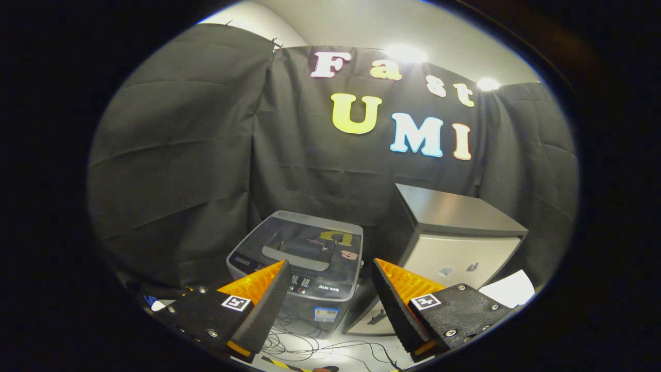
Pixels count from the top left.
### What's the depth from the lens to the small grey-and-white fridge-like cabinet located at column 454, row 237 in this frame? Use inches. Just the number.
10.1

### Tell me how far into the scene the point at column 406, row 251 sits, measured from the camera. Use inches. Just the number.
11.4

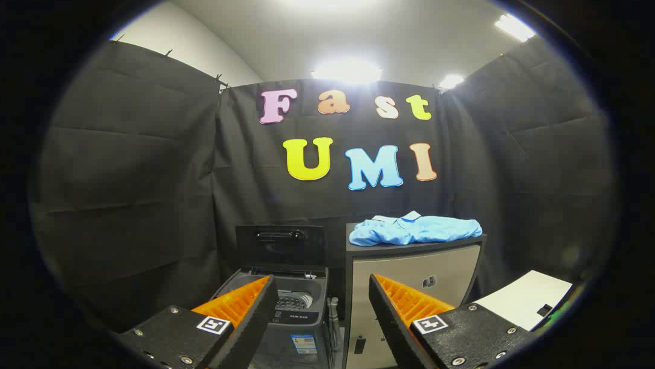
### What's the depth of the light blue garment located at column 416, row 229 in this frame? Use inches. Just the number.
19.1

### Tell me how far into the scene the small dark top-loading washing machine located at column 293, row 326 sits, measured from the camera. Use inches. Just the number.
15.8

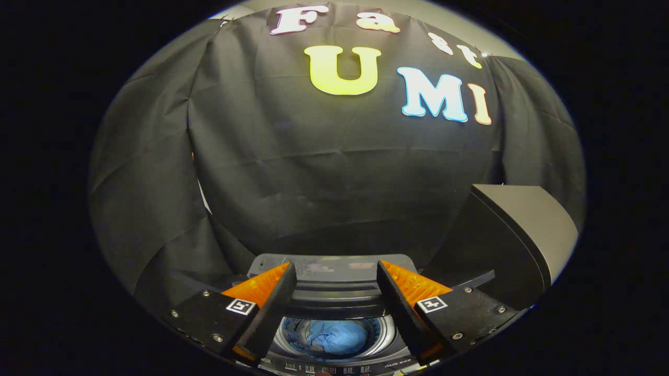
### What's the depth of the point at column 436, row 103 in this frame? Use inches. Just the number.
23.1

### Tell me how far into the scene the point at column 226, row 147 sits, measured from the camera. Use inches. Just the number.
19.8

